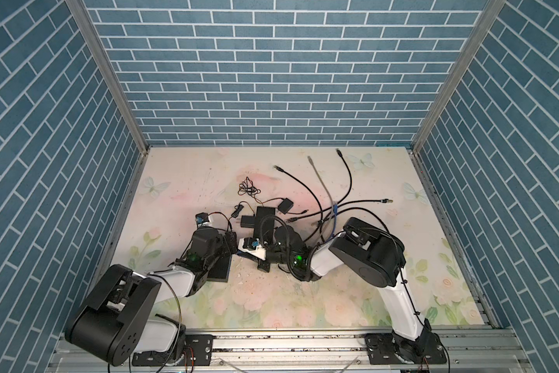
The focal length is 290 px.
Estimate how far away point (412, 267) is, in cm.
90.4
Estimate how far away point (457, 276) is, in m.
0.889
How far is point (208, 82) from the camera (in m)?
1.043
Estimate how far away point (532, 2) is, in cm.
72.8
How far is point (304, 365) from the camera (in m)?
0.738
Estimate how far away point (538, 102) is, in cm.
71.0
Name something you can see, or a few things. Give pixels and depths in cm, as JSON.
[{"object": "black short ethernet cable", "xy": [277, 168], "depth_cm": 116.1}, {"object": "aluminium front rail", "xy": [209, 351], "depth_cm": 74.6}, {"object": "black power adapter", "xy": [286, 204], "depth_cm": 104.0}]
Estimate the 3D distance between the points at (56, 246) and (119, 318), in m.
0.465
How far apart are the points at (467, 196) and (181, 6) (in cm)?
109.6
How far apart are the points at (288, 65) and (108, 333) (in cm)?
88.4
